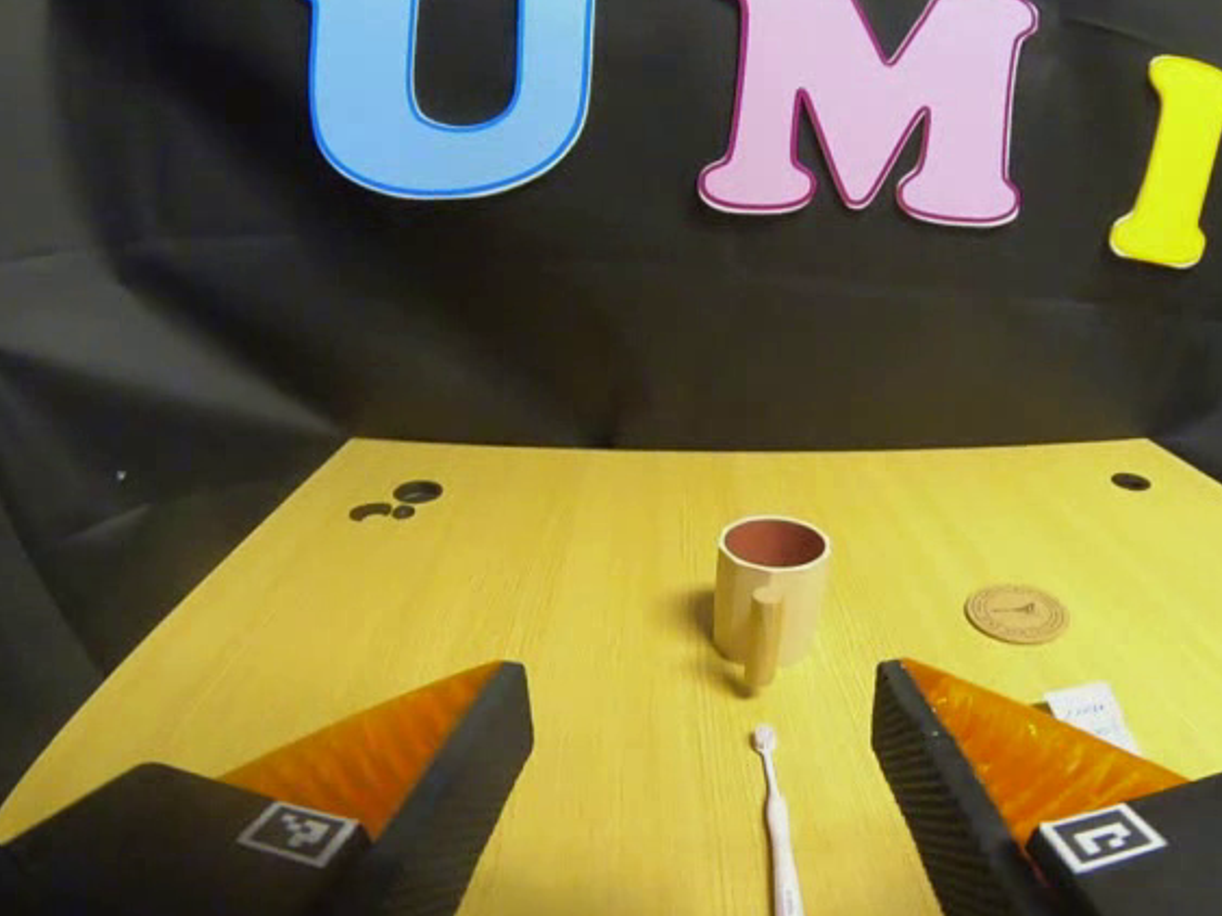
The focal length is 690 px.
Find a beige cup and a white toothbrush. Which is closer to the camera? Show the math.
Beige cup: at (773, 548), depth ≈ 47.7 cm
White toothbrush: at (765, 736), depth ≈ 36.6 cm
Depths: 36.6 < 47.7
Answer: white toothbrush
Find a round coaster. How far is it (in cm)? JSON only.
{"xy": [1016, 613], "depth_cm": 49.0}
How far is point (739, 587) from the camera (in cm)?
42.7
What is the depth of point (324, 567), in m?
0.498
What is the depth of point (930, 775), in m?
0.099
